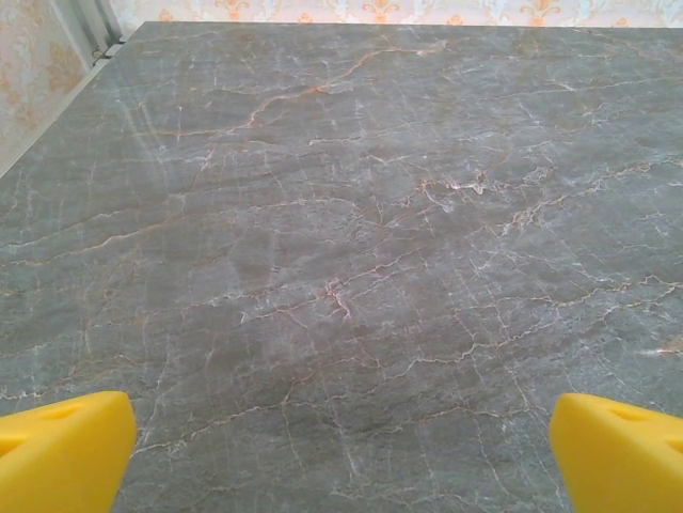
<question>distance camera pixel x=512, y=336</question>
<answer>186 millimetres</answer>
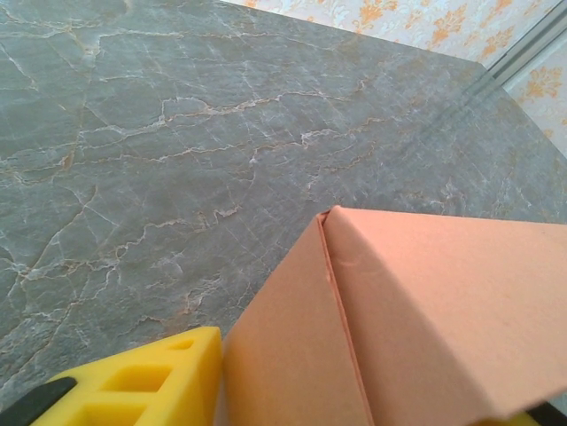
<question>distance camera pixel x=141, y=179</question>
<answer>166 millimetres</answer>
